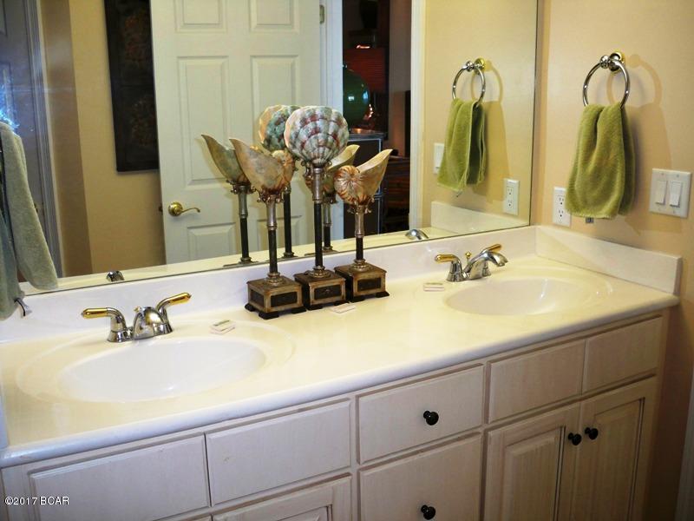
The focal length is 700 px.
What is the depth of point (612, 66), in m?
1.871
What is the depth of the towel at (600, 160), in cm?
192.8
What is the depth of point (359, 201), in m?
1.795
